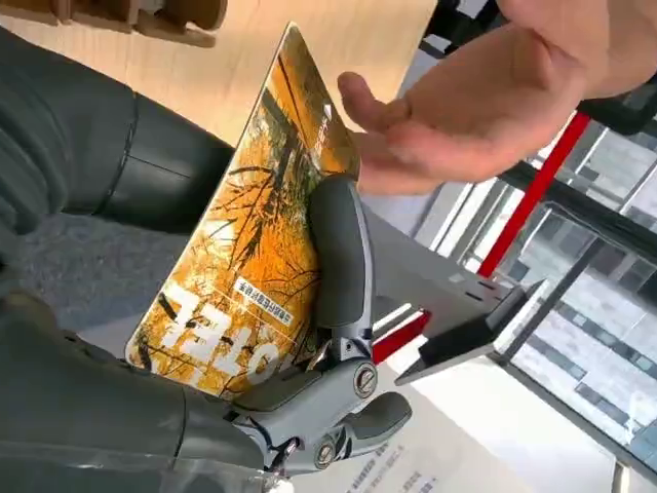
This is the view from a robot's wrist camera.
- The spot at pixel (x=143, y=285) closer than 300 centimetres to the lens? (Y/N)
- Y
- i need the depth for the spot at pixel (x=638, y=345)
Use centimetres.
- 303.9 centimetres or so.
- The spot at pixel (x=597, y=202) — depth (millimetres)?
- Estimated at 2956 millimetres.
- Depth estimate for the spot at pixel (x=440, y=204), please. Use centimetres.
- I'd say 329.1 centimetres.
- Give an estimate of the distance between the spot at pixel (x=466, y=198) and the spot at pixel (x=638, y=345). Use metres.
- Estimated: 1.557 metres.
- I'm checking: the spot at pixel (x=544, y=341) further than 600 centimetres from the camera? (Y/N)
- N
